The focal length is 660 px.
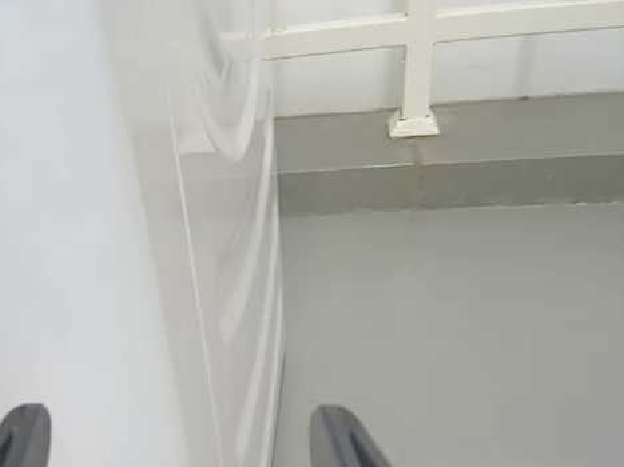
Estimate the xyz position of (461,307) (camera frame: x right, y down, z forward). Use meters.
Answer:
(0.175, 0.092, 0.846)

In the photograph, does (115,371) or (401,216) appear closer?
(115,371)

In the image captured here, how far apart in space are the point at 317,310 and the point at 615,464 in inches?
14.45

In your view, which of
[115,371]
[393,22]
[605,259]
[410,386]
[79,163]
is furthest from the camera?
[393,22]

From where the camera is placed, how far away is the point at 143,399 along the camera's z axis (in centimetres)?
24.7

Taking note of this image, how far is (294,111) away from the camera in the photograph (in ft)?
3.996

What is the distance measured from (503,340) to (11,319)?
647 mm

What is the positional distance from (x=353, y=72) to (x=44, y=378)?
3.302 feet

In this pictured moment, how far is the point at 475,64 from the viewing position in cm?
121.4

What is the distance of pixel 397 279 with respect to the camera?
90.9 centimetres

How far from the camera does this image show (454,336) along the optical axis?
2.600 feet

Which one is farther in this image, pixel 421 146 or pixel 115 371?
pixel 421 146

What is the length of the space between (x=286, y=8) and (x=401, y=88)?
0.729 ft

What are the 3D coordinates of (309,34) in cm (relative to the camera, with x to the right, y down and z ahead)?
(-1.4, -30.1, 110.6)

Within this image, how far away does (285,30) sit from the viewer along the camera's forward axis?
1.113 m

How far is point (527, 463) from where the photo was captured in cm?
61.6

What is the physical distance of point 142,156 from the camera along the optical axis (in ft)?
0.696

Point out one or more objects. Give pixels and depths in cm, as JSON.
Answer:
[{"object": "low kerb", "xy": [418, 170], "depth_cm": 105.5}]
